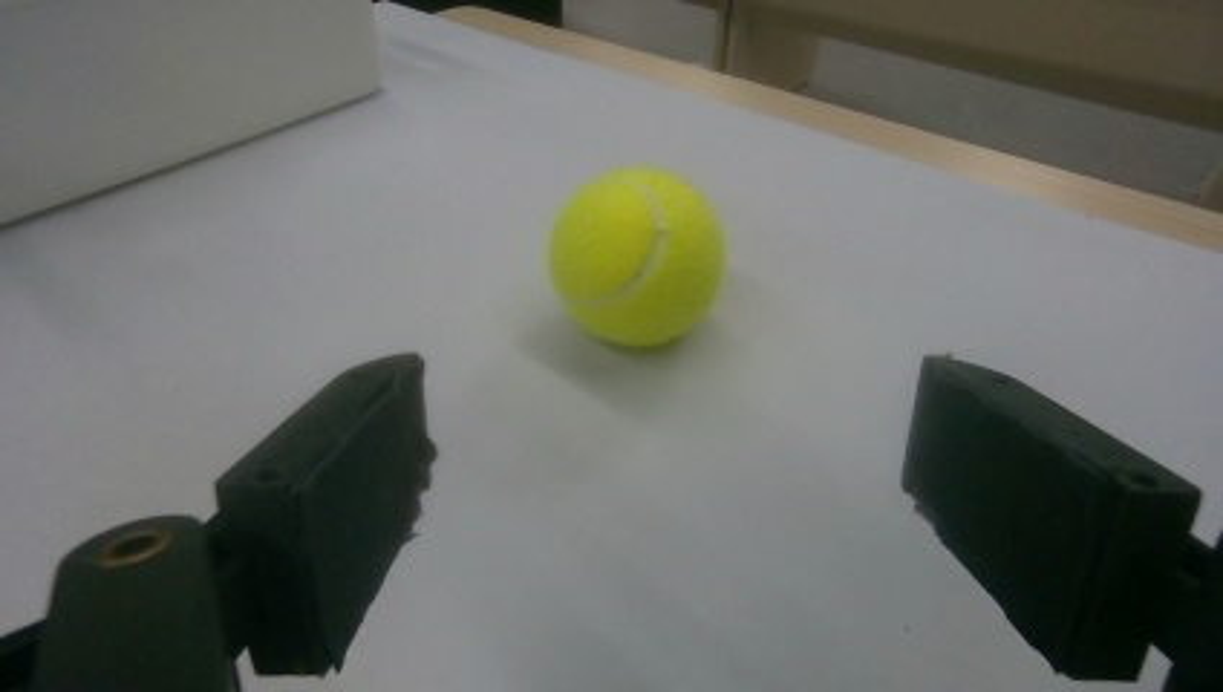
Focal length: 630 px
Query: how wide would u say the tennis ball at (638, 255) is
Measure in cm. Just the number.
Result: 6.0
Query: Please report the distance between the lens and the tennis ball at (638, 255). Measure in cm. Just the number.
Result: 21.1
